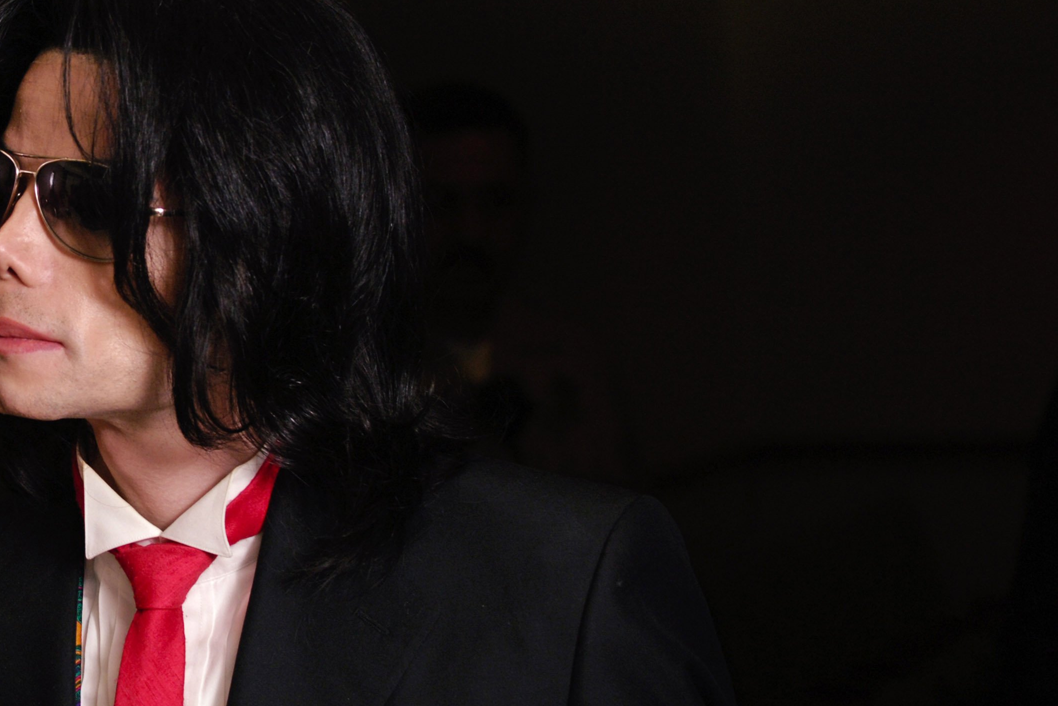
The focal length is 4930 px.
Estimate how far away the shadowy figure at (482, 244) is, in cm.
308.7
